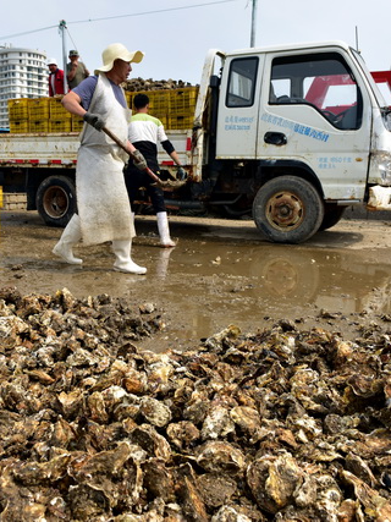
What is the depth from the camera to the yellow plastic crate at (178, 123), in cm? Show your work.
Opposite edges: (167, 124), (193, 122)
Actual size across the view ≈ 36.2 cm
Apparent size = √((193 − 167)² + (124 − 122)²) = 26 px
Focal length ≈ 560 px
Depth = focal length × actual size / apparent size = 560 × 36.2 / 26 = 779.7 cm
